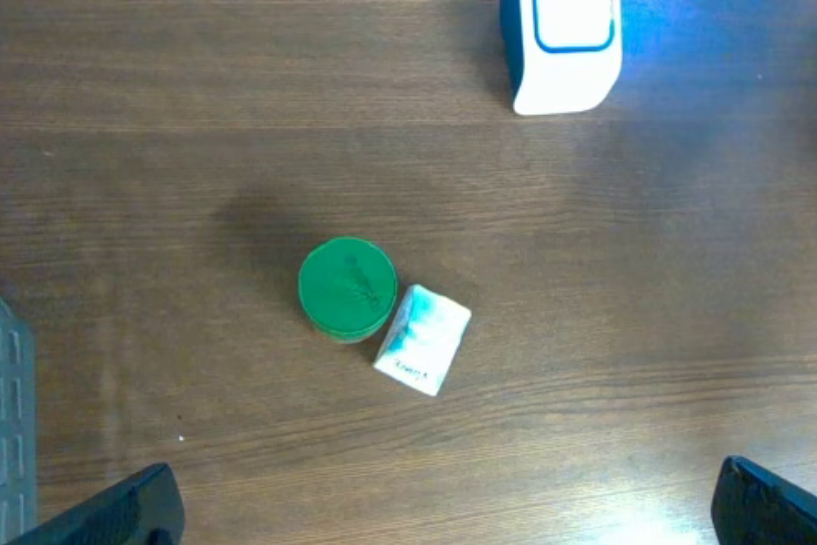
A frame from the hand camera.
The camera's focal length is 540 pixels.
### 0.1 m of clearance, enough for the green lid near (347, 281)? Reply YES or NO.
YES

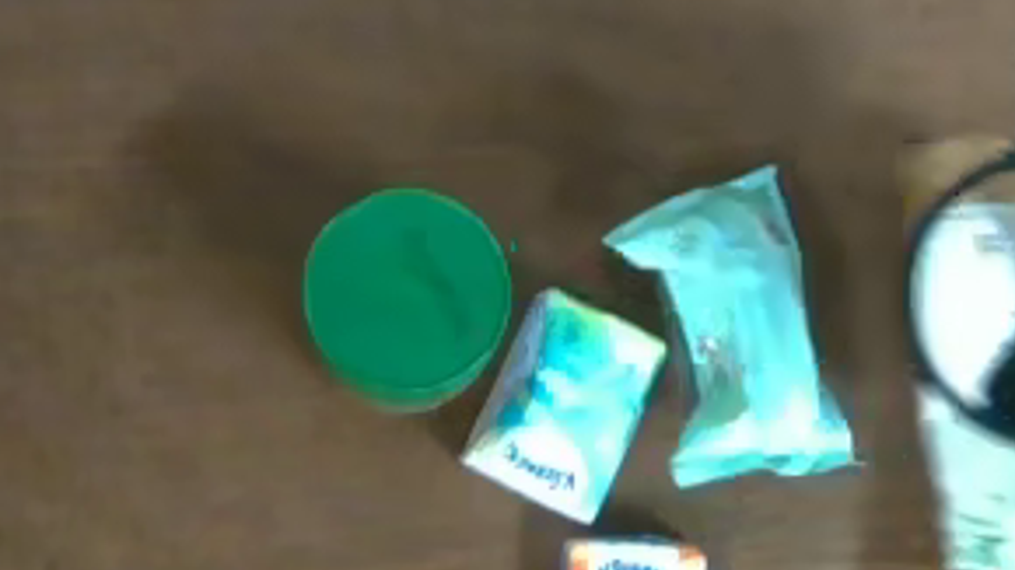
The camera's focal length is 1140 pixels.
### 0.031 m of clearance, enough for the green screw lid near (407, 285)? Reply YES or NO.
NO

